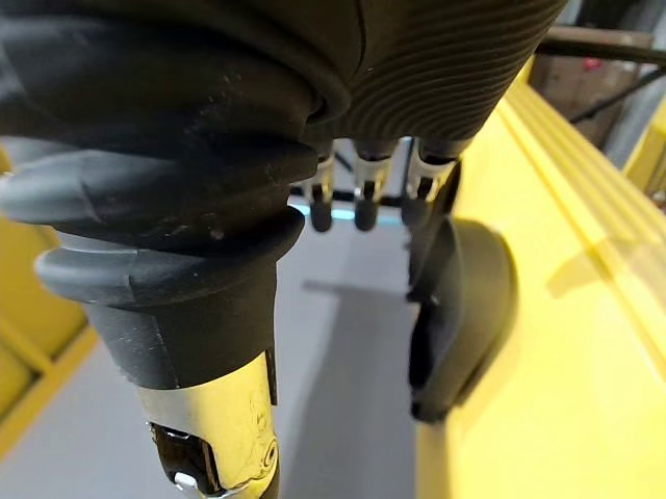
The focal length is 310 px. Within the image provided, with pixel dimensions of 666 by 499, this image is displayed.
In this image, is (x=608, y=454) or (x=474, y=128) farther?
(x=608, y=454)

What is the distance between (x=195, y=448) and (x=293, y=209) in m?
0.064

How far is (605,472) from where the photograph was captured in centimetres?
14.4

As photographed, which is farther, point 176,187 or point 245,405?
point 245,405

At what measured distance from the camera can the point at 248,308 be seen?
0.227ft

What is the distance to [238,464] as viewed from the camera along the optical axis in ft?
0.279

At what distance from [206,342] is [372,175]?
4.40 inches

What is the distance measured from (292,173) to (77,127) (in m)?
0.033

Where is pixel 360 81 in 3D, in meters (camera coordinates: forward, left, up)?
(0.069, -0.007, 0.040)

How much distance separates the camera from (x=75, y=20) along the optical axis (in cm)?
3.4

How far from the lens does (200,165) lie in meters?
0.047

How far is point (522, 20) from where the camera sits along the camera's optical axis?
0.190 feet

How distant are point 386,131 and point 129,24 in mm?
66

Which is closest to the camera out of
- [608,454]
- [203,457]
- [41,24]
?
[41,24]

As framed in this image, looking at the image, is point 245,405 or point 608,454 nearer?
point 245,405

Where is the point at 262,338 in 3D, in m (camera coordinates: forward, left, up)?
(0.077, 0.016, -0.019)

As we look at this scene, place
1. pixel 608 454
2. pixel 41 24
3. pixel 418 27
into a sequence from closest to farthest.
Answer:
1. pixel 41 24
2. pixel 418 27
3. pixel 608 454

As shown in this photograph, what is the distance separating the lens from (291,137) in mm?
61

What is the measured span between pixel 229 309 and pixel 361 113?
5.8 cm

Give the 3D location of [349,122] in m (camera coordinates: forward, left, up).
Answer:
(0.084, -0.006, 0.038)

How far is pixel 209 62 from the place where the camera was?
4.2 centimetres

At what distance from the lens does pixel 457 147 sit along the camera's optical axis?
0.343ft

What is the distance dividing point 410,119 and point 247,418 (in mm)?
89
